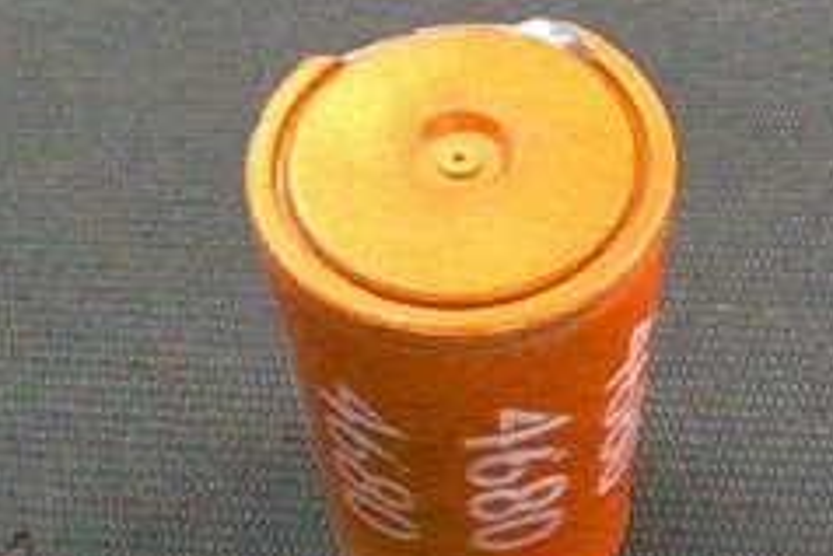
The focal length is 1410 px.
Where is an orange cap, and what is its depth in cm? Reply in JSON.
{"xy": [463, 326], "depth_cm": 14.1}
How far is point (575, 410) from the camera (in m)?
0.158
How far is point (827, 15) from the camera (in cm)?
28.0
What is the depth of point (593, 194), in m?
0.149
